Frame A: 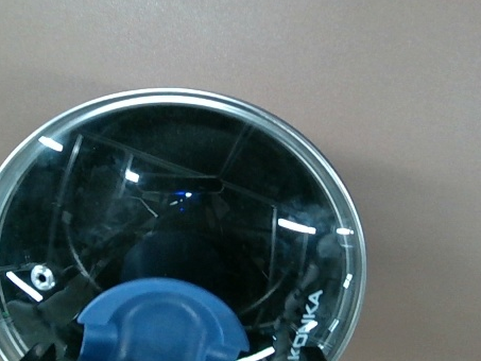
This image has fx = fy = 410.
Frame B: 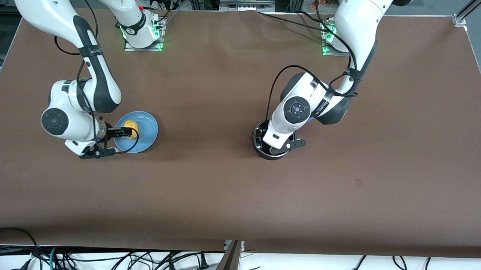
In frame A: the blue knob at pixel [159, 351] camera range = 14.1 centimetres.
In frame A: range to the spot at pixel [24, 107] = 23.7 centimetres.
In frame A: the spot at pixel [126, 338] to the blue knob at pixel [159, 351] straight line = 1.3 centimetres.
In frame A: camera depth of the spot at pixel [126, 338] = 14.0 centimetres.
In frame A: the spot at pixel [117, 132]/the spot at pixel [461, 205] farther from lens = The spot at pixel [461, 205].
